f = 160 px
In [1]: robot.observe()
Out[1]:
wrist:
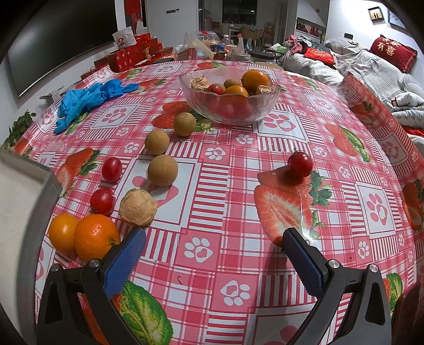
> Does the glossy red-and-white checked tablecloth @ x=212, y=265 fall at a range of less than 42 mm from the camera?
No
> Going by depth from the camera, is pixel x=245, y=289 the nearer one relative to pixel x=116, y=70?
Yes
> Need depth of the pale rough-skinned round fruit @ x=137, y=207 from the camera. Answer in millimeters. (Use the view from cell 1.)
101 mm
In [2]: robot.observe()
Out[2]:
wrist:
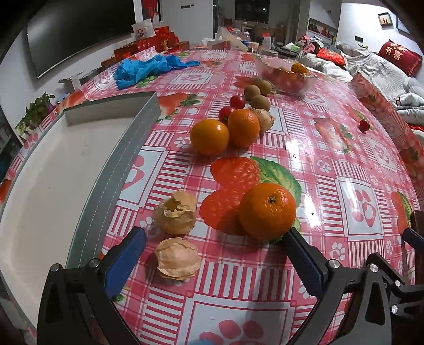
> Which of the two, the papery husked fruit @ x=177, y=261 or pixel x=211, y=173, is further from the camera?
Pixel x=211, y=173
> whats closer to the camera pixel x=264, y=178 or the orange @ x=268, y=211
The orange @ x=268, y=211
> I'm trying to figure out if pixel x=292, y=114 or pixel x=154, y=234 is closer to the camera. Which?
Pixel x=154, y=234
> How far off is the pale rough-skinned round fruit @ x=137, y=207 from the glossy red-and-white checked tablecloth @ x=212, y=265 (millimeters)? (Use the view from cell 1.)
64 mm
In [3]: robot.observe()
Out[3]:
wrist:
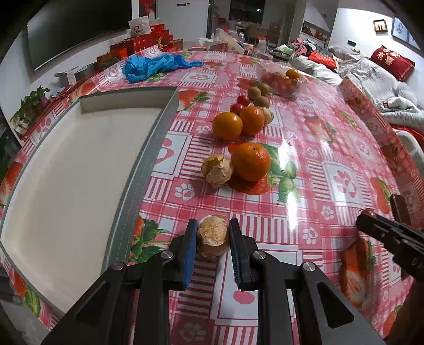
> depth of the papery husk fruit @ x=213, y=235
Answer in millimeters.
106 mm
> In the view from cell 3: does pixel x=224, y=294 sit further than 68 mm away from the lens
Yes
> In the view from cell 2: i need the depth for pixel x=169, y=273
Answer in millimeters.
81 mm
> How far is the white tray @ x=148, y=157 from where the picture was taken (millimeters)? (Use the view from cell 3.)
143 mm
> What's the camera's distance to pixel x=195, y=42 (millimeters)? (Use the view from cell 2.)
3045 mm
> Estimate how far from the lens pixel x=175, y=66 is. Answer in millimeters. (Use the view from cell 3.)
338 mm
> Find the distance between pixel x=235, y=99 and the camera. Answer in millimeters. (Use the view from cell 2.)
194 mm
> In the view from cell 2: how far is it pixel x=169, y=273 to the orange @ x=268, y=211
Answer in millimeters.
68 mm
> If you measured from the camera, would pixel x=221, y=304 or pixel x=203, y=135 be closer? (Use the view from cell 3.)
Pixel x=221, y=304
